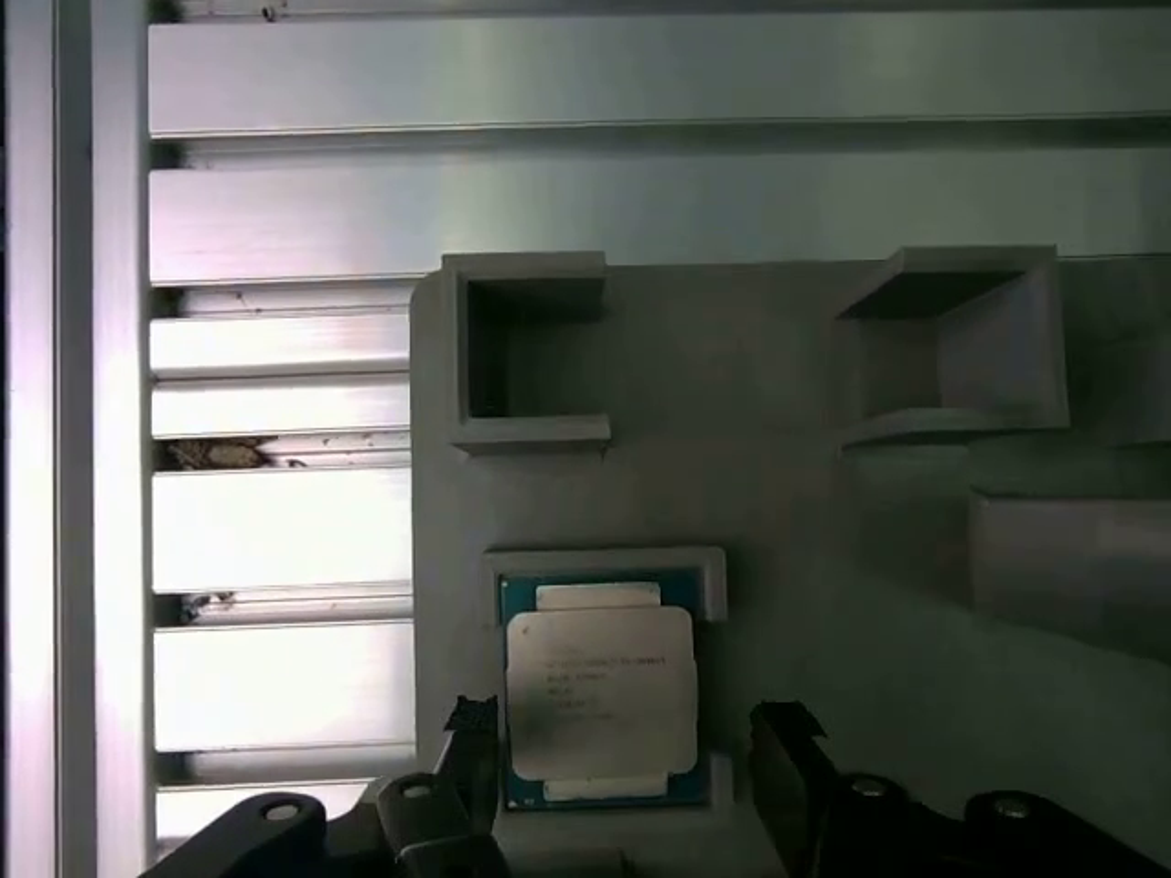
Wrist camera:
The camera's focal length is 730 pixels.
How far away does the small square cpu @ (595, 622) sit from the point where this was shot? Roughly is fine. 0.17 metres
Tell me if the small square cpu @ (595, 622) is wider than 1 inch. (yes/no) Yes
